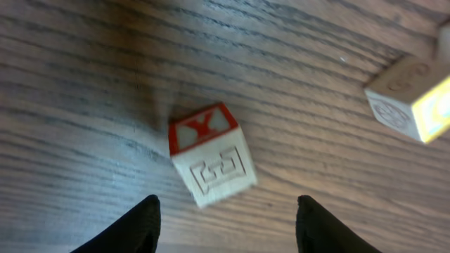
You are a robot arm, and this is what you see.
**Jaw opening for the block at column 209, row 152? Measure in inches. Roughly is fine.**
My estimate is 1 inch.

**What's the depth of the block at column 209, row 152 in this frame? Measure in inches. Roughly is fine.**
It's 3 inches away.

